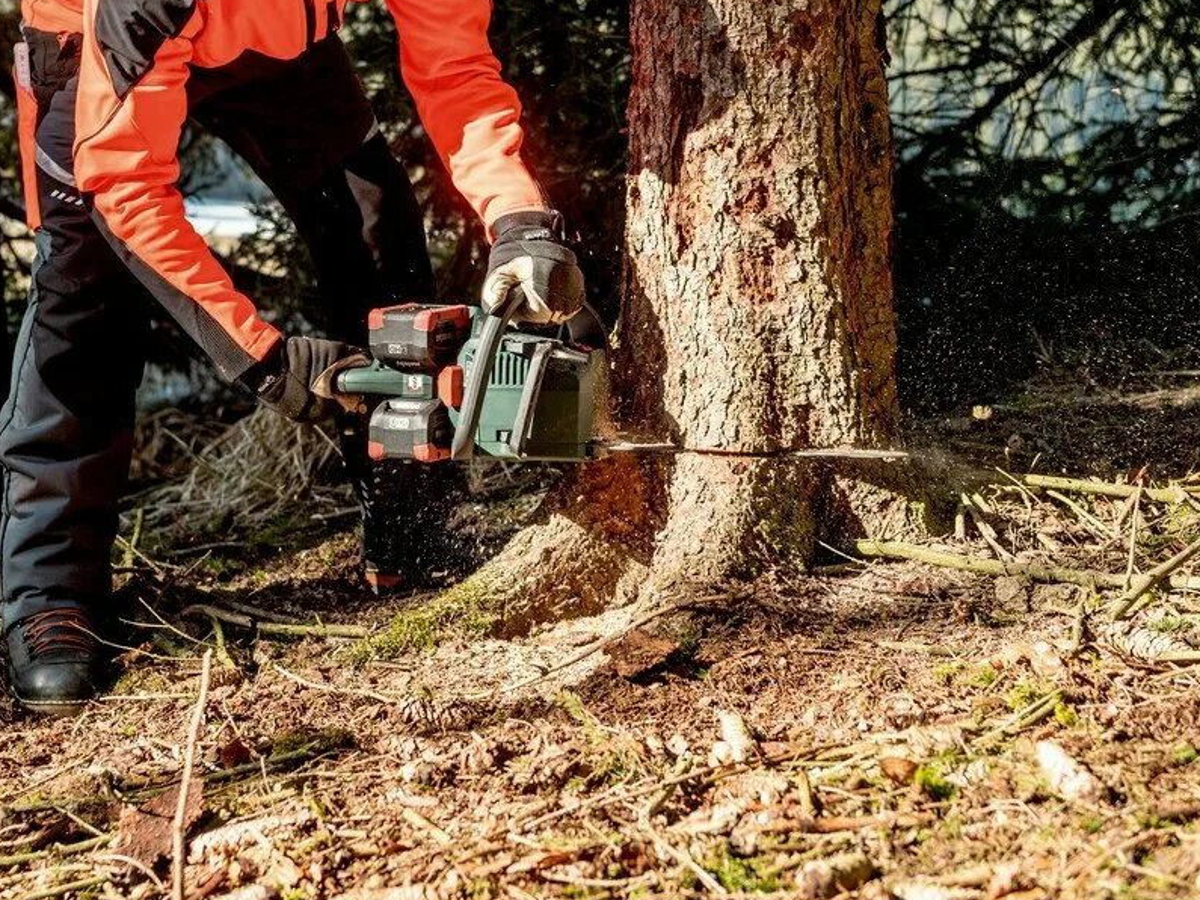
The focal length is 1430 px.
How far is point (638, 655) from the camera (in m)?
2.885
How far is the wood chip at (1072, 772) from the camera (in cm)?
224.0
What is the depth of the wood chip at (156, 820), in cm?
252.7
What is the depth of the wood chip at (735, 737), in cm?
251.6
